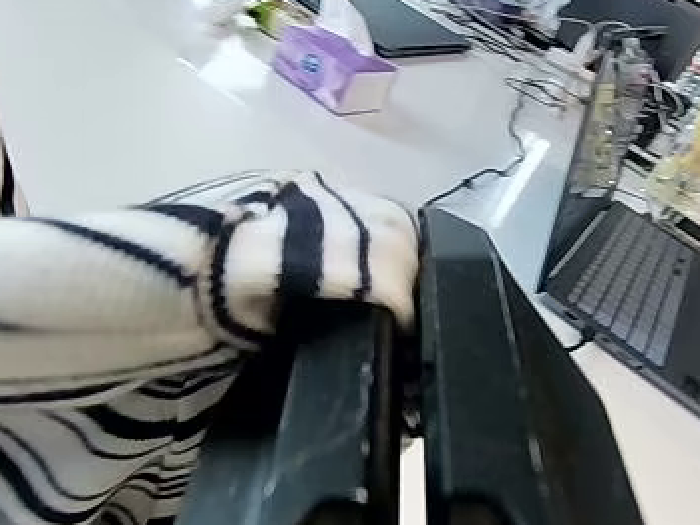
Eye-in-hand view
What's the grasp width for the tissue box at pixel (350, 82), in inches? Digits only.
3.2
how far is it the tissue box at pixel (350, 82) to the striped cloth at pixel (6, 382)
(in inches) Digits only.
26.6
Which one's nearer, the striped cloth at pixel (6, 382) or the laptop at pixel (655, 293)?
striped cloth
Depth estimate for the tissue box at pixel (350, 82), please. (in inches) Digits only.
28.7
